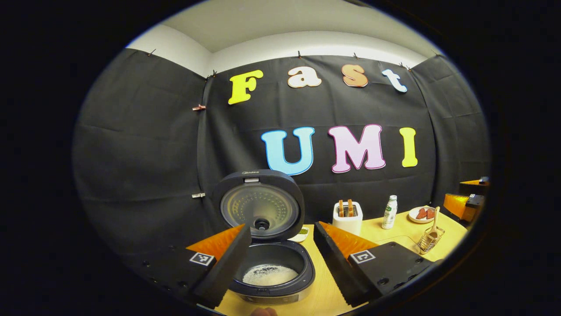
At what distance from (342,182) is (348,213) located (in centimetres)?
30.8

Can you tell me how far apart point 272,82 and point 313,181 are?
846 mm

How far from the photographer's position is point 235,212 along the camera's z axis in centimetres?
34.1

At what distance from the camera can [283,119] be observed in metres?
0.868

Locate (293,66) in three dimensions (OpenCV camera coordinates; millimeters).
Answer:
(99, -835, 864)

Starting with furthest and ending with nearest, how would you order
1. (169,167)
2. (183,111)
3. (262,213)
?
(183,111)
(169,167)
(262,213)

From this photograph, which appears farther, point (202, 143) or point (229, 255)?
point (202, 143)

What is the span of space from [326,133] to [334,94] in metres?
0.328

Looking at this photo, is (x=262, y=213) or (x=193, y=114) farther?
(x=193, y=114)

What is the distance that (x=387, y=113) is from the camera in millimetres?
684

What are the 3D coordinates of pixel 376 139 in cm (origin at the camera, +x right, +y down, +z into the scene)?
(60.3, -14.6, 72.2)

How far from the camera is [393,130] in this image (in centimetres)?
67.3

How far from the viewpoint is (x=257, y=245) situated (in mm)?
332

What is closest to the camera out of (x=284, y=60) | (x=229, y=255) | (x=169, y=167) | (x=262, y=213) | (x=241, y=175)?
(x=229, y=255)

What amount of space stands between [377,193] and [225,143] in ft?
3.590

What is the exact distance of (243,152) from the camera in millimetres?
918

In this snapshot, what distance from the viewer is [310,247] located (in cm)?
50.8

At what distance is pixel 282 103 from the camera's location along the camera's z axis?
34.38 inches

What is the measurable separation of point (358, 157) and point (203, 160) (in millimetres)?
1075

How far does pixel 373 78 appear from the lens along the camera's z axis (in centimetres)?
69.9

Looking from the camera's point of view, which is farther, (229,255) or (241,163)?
(241,163)

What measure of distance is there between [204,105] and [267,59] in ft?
2.418

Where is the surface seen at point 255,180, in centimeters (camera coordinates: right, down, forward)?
(-5.5, 5.0, 29.9)
